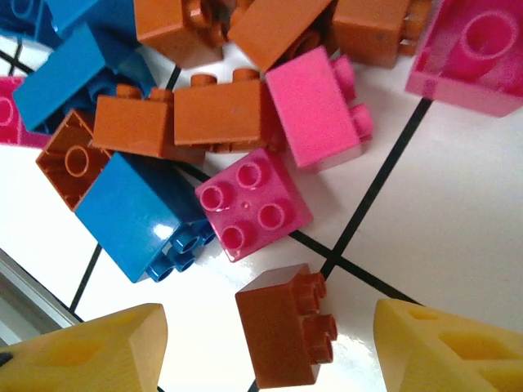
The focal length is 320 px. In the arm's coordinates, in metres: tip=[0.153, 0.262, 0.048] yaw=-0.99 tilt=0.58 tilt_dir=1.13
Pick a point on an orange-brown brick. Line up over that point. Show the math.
Orange-brown brick: at (288, 334)
Spot straight below the gripper: (275, 311)
Offset right in the image ≈ 0.004 m
Offset up in the image ≈ -0.007 m
Image right, in the arm's axes = (cos(yaw), sin(yaw)) = (cos(-0.99), sin(-0.99)) = (0.549, -0.836)
Image up, in the arm's axes = (-sin(yaw), cos(yaw)) = (0.836, 0.549)
Move = offset right * image right + offset up * image up = 0.004 * (0.549, -0.836) + (-0.007) * (0.836, 0.549) = (-0.004, -0.007) m
Target = tip + move = (0.153, 0.262) + (-0.004, -0.007) = (0.149, 0.255) m
Distance to move = sqrt((-0.004)^2 + (-0.007)^2) = 0.008 m
Lined up already (within 0.02 m)? 0.008 < 0.02, so yes
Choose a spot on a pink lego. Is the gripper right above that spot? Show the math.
Pink lego: at (253, 204)
Spot straight below the gripper: (275, 311)
Offset right in the image ≈ -0.011 m
Offset up in the image ≈ 0.033 m
Image right, in the arm's axes = (cos(yaw), sin(yaw)) = (cos(-0.99), sin(-0.99)) = (0.549, -0.836)
Image up, in the arm's axes = (-sin(yaw), cos(yaw)) = (0.836, 0.549)
Move = offset right * image right + offset up * image up = -0.011 * (0.549, -0.836) + 0.033 * (0.836, 0.549) = (0.022, 0.027) m
Target = tip + move = (0.153, 0.262) + (0.022, 0.027) = (0.175, 0.289) m
Distance to move = sqrt(0.022^2 + 0.027^2) = 0.035 m
Lined up (within 0.02 m)? 0.035 >= 0.02, so no
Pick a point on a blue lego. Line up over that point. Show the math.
Blue lego: at (140, 210)
Spot straight below the gripper: (275, 311)
Offset right in the image ≈ -0.050 m
Offset up in the image ≈ 0.032 m
Image right, in the arm's axes = (cos(yaw), sin(yaw)) = (cos(-0.99), sin(-0.99)) = (0.549, -0.836)
Image up, in the arm's axes = (-sin(yaw), cos(yaw)) = (0.836, 0.549)
Move = offset right * image right + offset up * image up = -0.050 * (0.549, -0.836) + 0.032 * (0.836, 0.549) = (-0.001, 0.059) m
Target = tip + move = (0.153, 0.262) + (-0.001, 0.059) = (0.152, 0.321) m
Distance to move = sqrt((-0.001)^2 + 0.059^2) = 0.059 m
Lined up already (within 0.02 m)? 0.059 >= 0.02, so no
